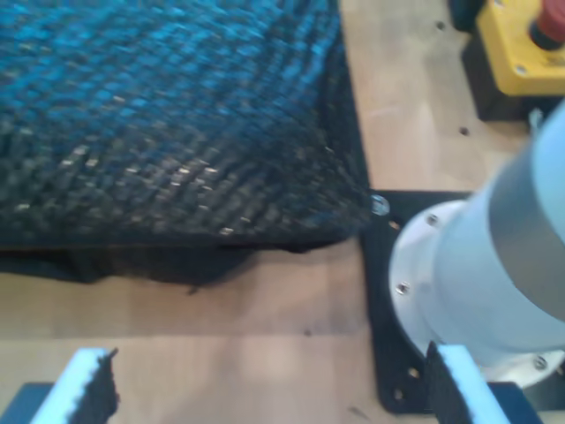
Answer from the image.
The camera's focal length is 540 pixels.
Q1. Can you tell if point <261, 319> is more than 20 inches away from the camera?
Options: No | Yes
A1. No

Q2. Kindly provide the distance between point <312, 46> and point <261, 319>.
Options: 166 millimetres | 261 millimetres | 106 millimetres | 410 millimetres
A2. 166 millimetres

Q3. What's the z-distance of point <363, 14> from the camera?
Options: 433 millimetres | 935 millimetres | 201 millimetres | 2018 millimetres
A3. 433 millimetres

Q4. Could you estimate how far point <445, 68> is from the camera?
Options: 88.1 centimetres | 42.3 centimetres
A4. 42.3 centimetres

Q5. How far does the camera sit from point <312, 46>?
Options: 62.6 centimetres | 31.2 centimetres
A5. 31.2 centimetres

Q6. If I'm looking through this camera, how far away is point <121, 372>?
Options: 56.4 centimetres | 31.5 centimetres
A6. 31.5 centimetres

